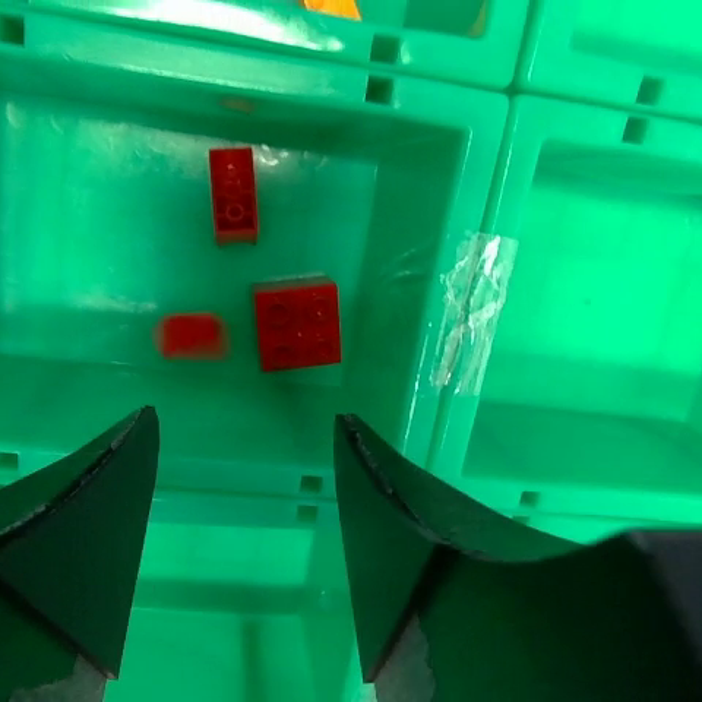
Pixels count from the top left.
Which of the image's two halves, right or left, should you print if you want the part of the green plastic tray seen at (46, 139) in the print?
Left.
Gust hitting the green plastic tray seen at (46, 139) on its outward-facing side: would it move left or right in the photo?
Right.
